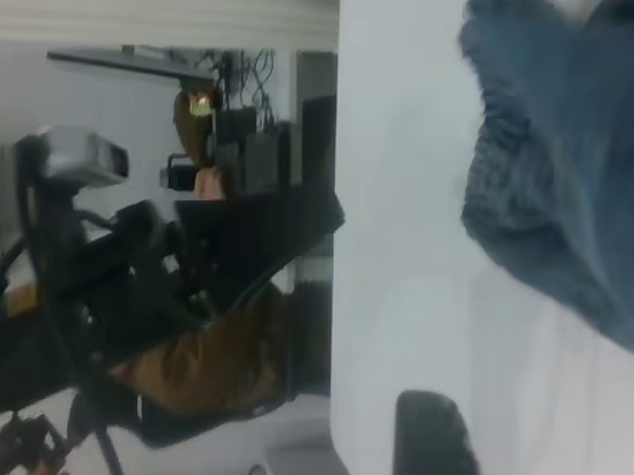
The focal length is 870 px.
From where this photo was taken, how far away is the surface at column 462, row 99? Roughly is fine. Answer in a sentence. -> The range from the camera to the surface at column 462, row 99 is 2 feet.
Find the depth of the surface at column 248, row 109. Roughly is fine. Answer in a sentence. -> The camera is separated from the surface at column 248, row 109 by 7 feet.
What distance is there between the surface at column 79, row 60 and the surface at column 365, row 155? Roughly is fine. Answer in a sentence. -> The distance from the surface at column 79, row 60 to the surface at column 365, row 155 is 5 feet.
